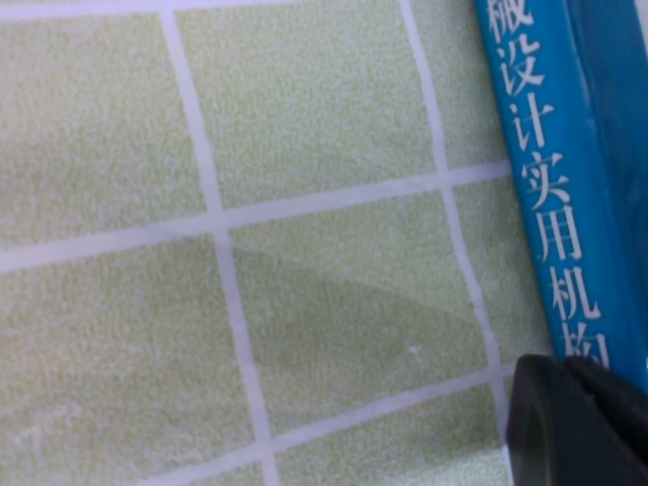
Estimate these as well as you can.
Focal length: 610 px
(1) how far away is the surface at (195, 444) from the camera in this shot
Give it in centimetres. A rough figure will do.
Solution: 10 cm
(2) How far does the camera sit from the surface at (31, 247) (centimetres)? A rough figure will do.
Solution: 9 cm
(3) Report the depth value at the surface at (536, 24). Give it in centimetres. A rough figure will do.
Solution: 11 cm
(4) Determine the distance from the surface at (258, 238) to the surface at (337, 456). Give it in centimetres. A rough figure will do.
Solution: 4 cm
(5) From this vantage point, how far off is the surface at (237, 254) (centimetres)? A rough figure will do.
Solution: 11 cm
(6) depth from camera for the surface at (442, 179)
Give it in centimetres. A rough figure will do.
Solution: 12 cm
